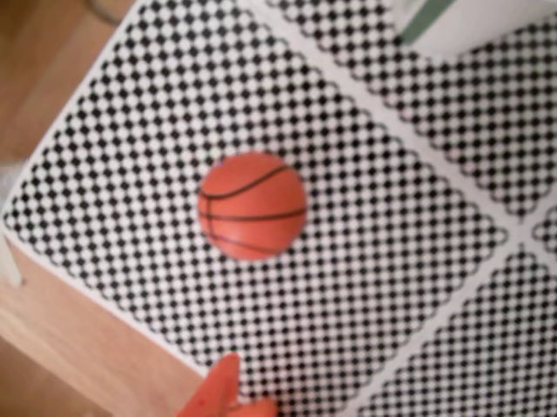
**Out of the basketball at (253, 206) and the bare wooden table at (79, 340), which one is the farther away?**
The bare wooden table

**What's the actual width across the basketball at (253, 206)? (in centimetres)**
5.6 centimetres

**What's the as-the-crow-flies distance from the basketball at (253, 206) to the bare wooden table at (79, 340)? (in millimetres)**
183 millimetres

